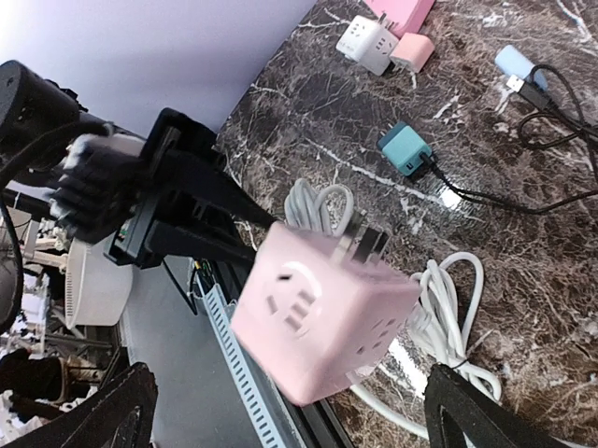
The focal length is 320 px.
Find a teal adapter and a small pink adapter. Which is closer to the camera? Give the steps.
Teal adapter: pixel (402, 145), depth ~ 30.7 cm
Small pink adapter: pixel (322, 308), depth ~ 11.6 cm
Comparison: 11.6 < 30.7
Closer to the camera: small pink adapter
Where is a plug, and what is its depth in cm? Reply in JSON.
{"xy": [368, 44], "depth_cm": 34.2}
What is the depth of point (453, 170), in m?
0.288
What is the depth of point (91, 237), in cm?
10.4
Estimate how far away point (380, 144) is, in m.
0.325
